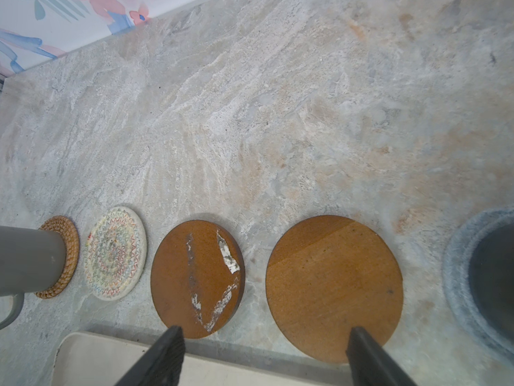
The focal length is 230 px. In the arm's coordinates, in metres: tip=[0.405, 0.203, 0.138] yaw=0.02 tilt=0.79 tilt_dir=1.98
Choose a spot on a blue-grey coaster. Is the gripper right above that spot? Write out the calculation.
Blue-grey coaster: at (463, 257)
Going straight down, the gripper lands at: (310, 303)
Error right in the picture ≈ 0.112 m
Error up in the picture ≈ 0.033 m
Picture right, in the arm's axes = (cos(yaw), sin(yaw)) = (cos(0.02), sin(0.02)) = (1.000, 0.020)
Picture up, in the arm's axes = (-sin(yaw), cos(yaw)) = (-0.020, 1.000)
Move = error right × picture right + error up × picture up = 0.112 × (1.000, 0.020) + 0.033 × (-0.020, 1.000) = (0.111, 0.035) m
Goal = tip + move = (0.405, 0.203) + (0.111, 0.035) = (0.516, 0.238) m
Distance to move = √(0.111² + 0.035²) = 0.116 m
Lined up (within 0.02 m)? 0.116 ≥ 0.02, so no
